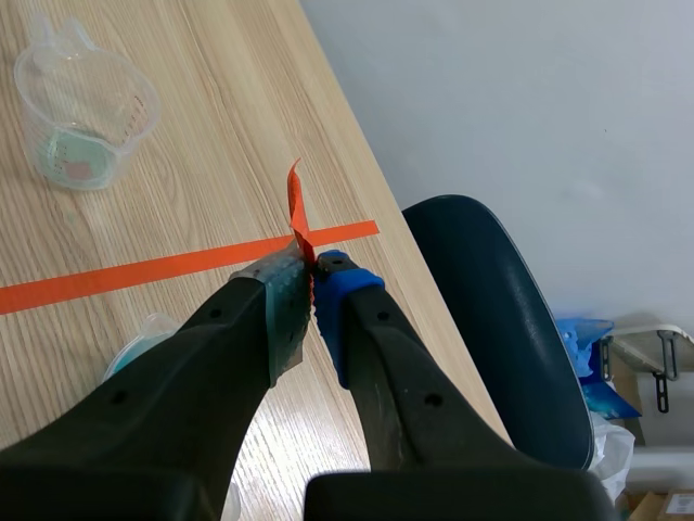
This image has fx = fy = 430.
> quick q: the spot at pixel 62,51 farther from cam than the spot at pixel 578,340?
no
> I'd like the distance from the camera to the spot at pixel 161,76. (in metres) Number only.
0.456
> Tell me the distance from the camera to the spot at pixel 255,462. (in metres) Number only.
0.355
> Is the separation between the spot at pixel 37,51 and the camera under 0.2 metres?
no
